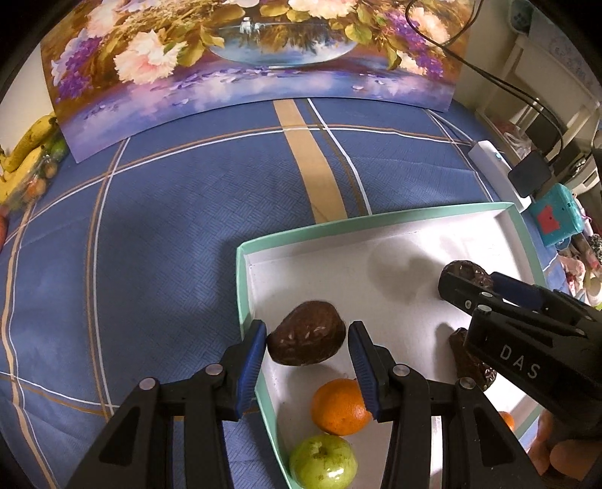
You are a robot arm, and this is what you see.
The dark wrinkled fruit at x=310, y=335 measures four centimetres across.
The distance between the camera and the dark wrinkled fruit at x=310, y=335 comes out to eleven centimetres.
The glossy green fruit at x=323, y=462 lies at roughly eight centimetres from the camera.
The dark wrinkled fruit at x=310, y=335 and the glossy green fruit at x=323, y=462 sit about seven centimetres from each other.
